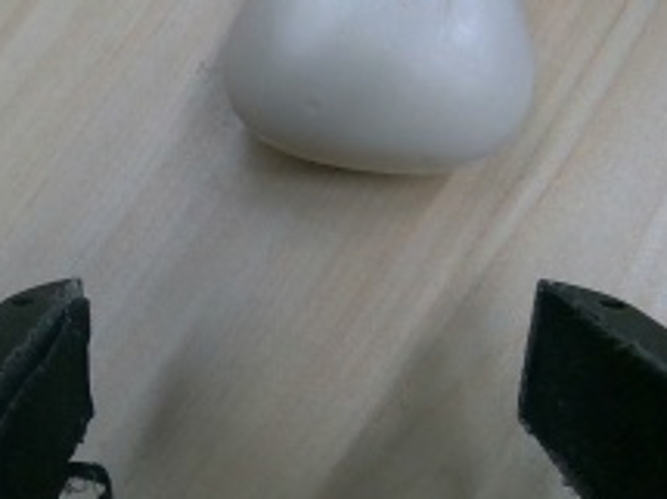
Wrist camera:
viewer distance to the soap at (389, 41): 11 centimetres
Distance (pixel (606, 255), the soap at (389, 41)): 6 centimetres
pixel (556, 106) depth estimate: 14 centimetres
